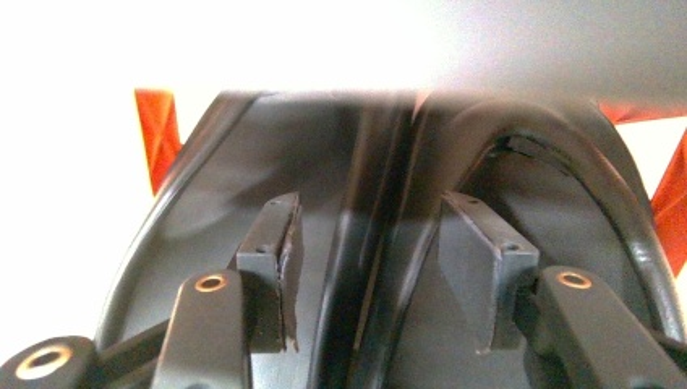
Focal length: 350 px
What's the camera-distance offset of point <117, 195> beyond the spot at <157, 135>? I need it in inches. Roughly 1.7 in.
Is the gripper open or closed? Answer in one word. Open
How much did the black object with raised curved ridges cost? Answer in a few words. The photo can't tell
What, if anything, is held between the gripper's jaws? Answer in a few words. Nothing appears to be held
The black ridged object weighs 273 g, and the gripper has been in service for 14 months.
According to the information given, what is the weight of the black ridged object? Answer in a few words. 273 g
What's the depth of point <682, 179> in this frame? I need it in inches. Roughly 5.8 in.
